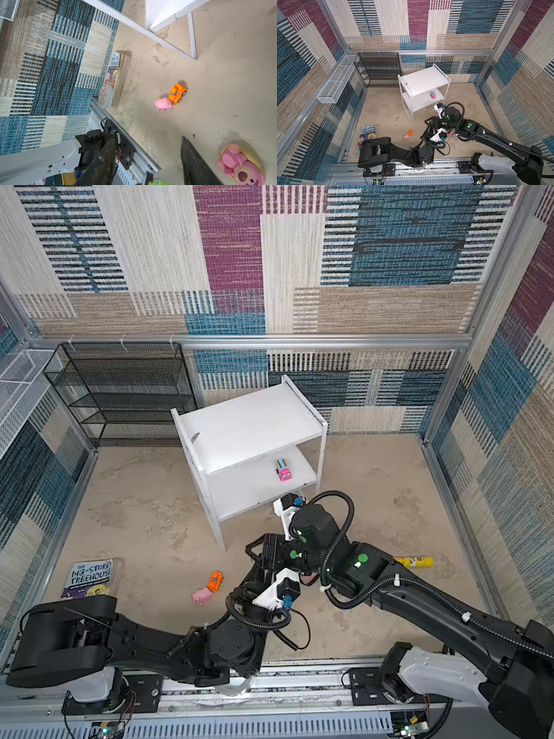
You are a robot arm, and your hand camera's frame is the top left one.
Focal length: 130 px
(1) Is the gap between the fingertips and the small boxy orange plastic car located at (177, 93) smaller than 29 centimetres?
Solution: yes
